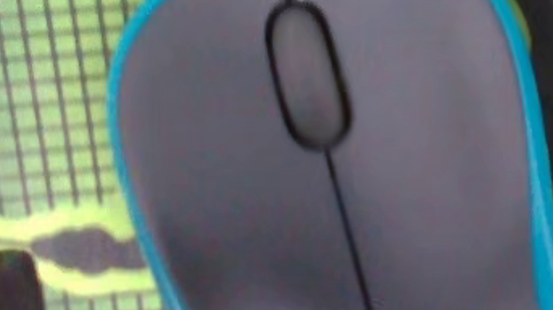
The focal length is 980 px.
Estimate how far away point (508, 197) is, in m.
0.128
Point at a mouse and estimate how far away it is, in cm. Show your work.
Location: (324, 107)
Endpoints: (141, 245), (549, 164)
Size in pixels = sqrt((549 - 141)^2 + (245 - 164)^2) = 416 px
True size: about 5.5 cm
Distance from the camera = focal length * true size / size in pixels = 980 * 5.5 / 416 = 13.0 cm
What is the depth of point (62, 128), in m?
0.152
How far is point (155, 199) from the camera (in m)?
0.128
